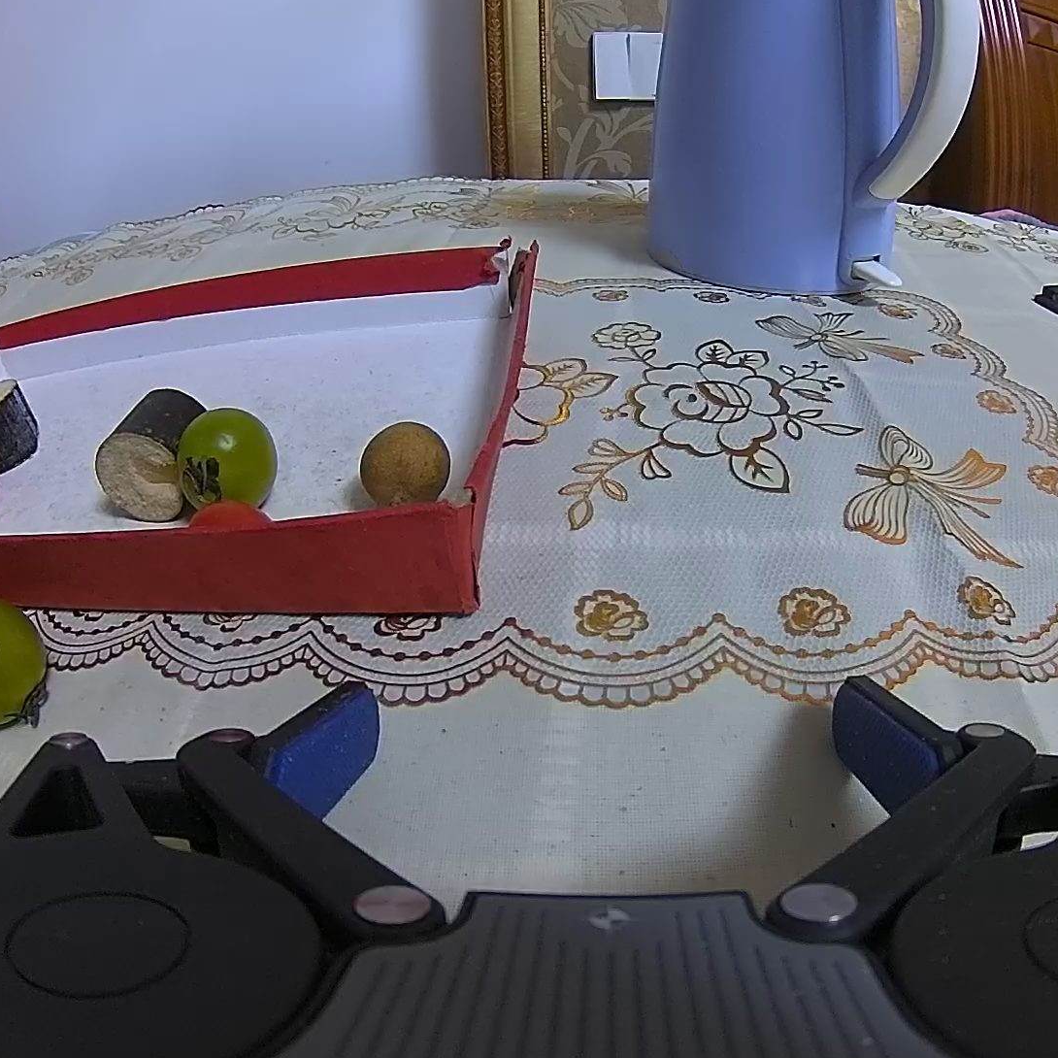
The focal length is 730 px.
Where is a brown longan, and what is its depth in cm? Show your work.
Position in the image: (405, 464)
Endpoints: (360, 468), (450, 458)
Apparent size = sqrt((450 - 360)^2 + (468 - 458)^2) = 91 px
Real size: about 2.6 cm
Depth = focal length * real size / apparent size = 730 * 2.6 / 91 = 20.9 cm
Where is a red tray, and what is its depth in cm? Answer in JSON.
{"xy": [228, 561], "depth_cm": 15.9}
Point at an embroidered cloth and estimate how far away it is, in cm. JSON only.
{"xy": [762, 474], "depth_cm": 22.5}
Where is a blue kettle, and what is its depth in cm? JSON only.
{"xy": [796, 85], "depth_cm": 29.7}
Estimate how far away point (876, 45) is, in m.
0.283
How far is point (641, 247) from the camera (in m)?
0.417
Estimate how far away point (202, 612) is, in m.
0.175
